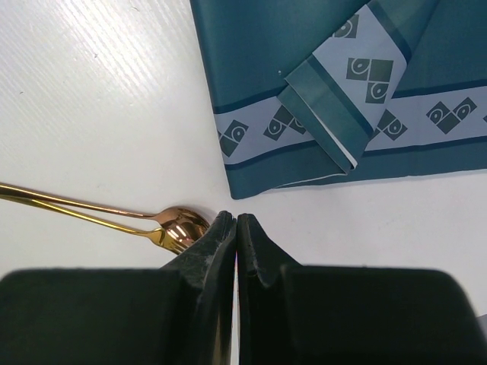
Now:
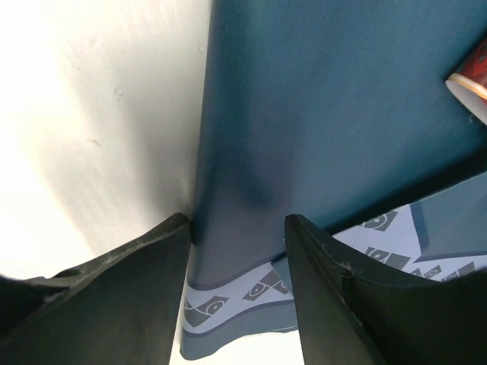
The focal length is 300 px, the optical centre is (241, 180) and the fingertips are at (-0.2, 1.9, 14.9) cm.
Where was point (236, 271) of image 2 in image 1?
[245, 95]
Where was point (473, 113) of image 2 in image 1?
out of view
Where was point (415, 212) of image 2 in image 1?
[377, 13]
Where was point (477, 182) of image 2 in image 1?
out of view
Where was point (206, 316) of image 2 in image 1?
[234, 144]
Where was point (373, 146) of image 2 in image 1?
out of view
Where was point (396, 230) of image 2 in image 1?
[367, 34]
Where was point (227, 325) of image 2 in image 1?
[260, 163]
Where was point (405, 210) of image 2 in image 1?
[366, 11]
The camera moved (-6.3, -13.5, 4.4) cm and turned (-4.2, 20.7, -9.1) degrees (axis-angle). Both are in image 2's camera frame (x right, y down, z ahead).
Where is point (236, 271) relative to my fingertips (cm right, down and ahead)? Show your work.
In image 1: (245, 95)
Lens distortion: small
With the camera's turn undone = (245, 95) rotated by (4.2, -20.7, 9.1) degrees = (148, 58)
Parallax in y = 58 − 271 = -213 px
Pixels from centre = 58 − 180 = -122 px
Depth = (focal length × move down − pixels from centre × move ahead) ÷ parallax = (300 × (-13.5) − (-122) × 4.4) ÷ (-213) = (-4050 − (-536.8)) ÷ (-213) = -3513.2 ÷ (-213) = 16.5 cm
Right of the camera = (x − centre x) × depth ÷ focal length = (236 − 241) × 16.5 ÷ 300 = -0.3 cm
Down from the camera = (y − centre y) × depth ÷ focal length = (271 − 180) × 16.5 ÷ 300 = 5.0 cm
Offset = (right, down, depth) − fingertips = (-0.3, 5.0, 16.5) − (-0.2, 1.9, 14.9) = (-0.1, 3.1, 1.6) cm
Between the fingers? no
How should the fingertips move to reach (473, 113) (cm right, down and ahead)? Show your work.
In image 1: out of view, so can't triangulate
Depth ≈ 14.2 cm
Right of the camera ≈ 11.2 cm
Down from the camera ≈ -3.2 cm
Offset = (right, down, depth) − fingertips = (11.2, -3.2, 14.2) − (-0.2, 1.9, 14.9) = (11.4, -5.1, -0.7) cm
Between the fingers? no
